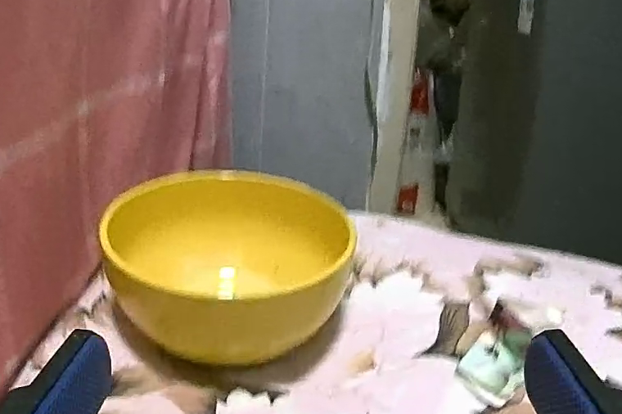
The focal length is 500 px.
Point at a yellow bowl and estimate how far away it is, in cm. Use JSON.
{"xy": [229, 267], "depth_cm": 31.9}
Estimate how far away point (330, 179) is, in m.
0.72
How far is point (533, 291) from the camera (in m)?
0.29
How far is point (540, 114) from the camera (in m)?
1.02
